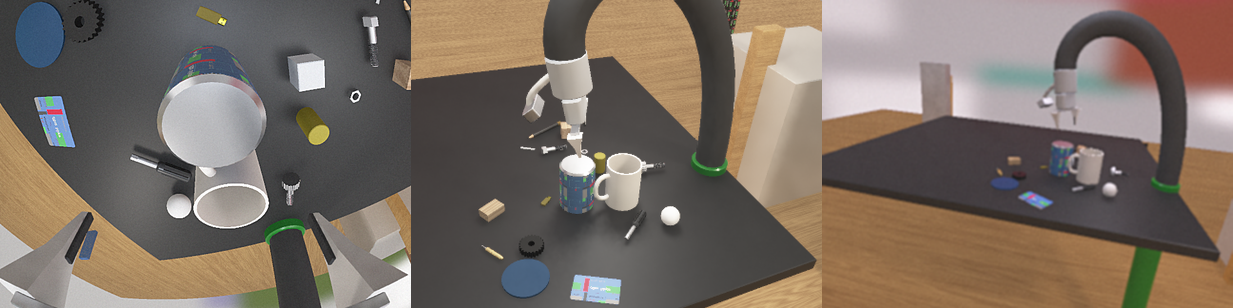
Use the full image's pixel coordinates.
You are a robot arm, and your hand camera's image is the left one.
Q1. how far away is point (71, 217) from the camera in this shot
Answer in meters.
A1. Point (71, 217) sits about 2.000 m away.

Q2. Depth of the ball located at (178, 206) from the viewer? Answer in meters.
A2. I'd estimate 0.315 m.

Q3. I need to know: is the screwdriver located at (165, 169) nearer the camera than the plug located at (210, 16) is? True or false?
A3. False

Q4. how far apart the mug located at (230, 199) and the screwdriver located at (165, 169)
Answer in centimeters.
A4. My estimate is 9.9 cm.

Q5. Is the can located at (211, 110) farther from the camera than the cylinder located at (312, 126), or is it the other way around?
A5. I think the cylinder.

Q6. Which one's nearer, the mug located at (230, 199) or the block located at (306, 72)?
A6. It's the block.

